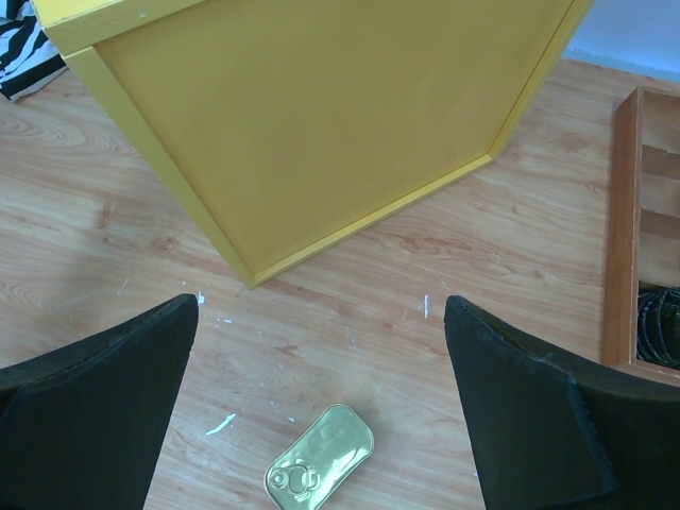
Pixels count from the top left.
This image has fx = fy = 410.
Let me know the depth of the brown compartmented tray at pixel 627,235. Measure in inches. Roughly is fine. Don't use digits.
Seventeen inches.
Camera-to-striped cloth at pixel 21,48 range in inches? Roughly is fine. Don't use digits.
Twenty-three inches.
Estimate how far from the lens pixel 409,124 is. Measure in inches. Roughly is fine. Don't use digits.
Fourteen inches.
